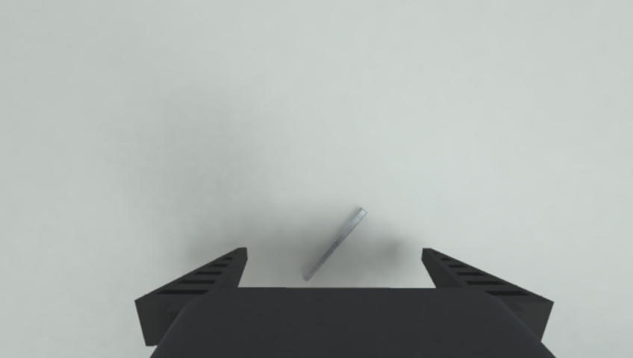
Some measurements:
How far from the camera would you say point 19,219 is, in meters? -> 0.173 m
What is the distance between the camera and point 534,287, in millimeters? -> 158 mm
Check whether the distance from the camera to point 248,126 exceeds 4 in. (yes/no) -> yes
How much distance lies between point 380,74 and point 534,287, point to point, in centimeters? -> 16.9 cm
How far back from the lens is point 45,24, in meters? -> 0.166 m
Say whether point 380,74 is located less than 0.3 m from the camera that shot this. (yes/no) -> yes
